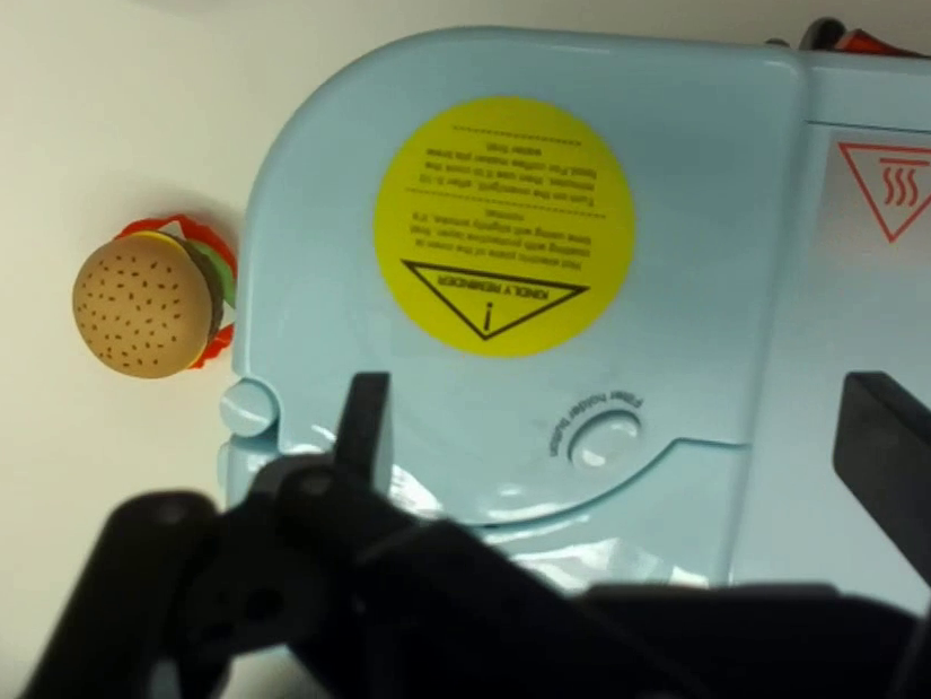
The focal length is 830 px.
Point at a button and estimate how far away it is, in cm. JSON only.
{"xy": [605, 440], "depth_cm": 21.3}
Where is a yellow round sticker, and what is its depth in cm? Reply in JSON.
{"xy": [504, 200], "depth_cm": 20.6}
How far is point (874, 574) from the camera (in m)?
0.219
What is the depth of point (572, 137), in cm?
20.3
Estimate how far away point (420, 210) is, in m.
0.210
